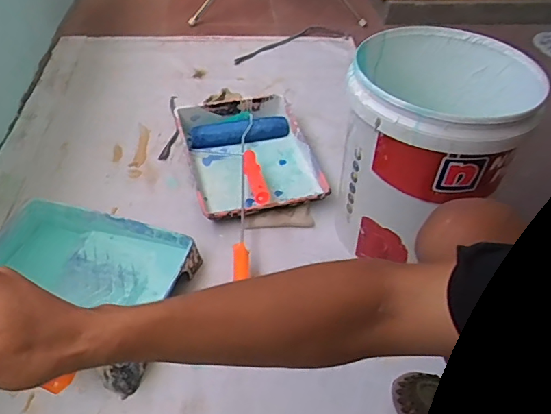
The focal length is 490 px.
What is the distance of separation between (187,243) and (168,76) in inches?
24.48

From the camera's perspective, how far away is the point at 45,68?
1.310 m

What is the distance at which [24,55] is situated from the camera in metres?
1.290

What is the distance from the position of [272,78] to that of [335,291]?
1.070 meters

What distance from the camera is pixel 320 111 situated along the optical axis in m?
1.260

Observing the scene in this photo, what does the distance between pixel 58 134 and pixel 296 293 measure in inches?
37.47

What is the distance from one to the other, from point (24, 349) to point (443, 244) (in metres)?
0.354

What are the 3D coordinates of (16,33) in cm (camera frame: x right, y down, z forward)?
(-68.0, -45.3, 128.1)

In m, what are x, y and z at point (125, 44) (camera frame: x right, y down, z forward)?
(-0.443, -0.478, 1.449)

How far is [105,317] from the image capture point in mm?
341

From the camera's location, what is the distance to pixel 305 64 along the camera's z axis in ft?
4.701

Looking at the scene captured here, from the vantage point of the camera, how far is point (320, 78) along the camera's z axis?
4.656ft

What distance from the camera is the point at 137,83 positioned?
1.288 metres

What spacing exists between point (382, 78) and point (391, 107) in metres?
0.179

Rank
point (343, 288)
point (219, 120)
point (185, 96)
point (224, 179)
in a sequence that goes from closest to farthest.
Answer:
point (343, 288)
point (224, 179)
point (219, 120)
point (185, 96)

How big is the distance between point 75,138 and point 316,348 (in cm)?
94.1

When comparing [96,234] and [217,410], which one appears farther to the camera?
[96,234]

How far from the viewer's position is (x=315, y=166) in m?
1.065

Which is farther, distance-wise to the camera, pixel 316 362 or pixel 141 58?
pixel 141 58

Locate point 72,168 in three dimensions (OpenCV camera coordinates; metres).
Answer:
(-0.442, -0.084, 1.069)

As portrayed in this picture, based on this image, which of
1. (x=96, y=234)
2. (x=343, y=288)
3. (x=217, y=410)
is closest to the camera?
(x=343, y=288)

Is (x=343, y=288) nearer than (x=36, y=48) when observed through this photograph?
Yes

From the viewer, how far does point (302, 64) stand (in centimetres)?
143.1
